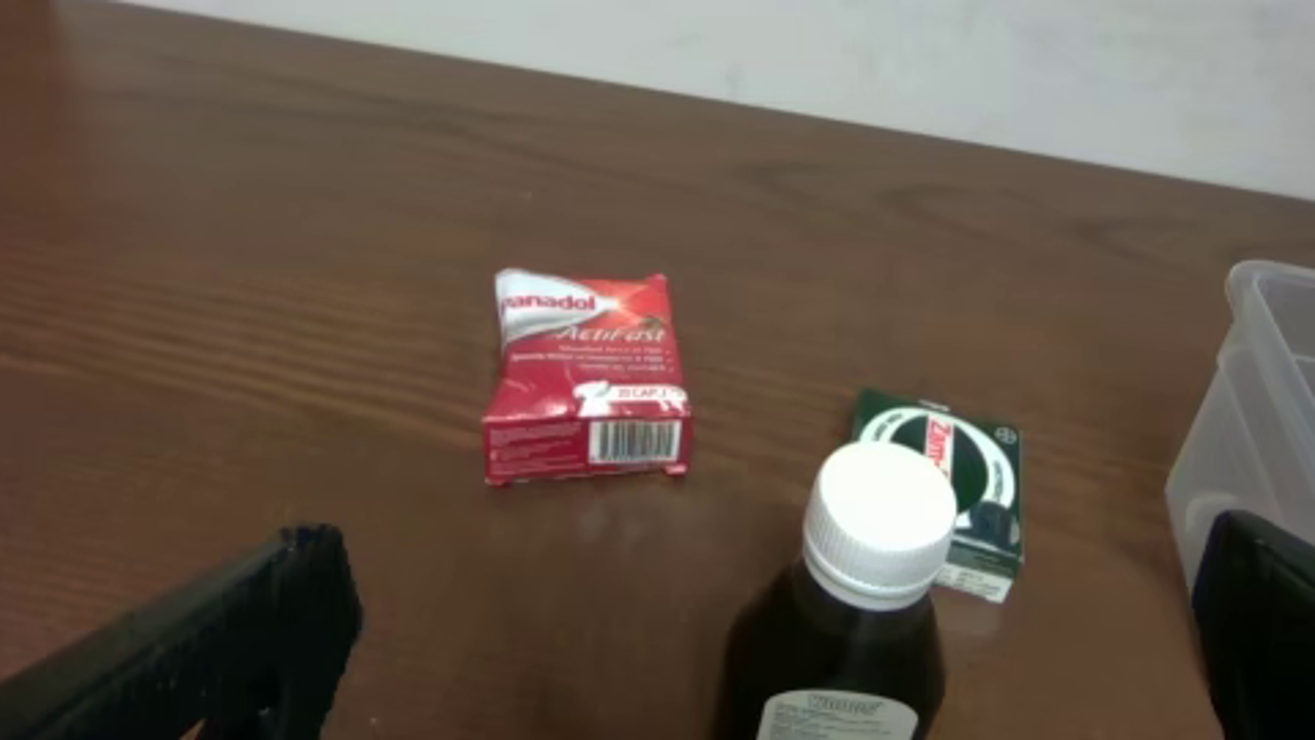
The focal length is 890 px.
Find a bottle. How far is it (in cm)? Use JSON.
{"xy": [836, 648], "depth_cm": 18.6}
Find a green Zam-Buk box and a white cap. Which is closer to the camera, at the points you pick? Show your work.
Green Zam-Buk box: at (971, 448), depth: about 31.7 cm
White cap: at (878, 524), depth: about 17.5 cm
Comparison: 17.5 < 31.7
Closer to the camera: white cap
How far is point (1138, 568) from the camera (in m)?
0.317
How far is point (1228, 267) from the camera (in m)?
0.519
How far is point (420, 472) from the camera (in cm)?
31.1
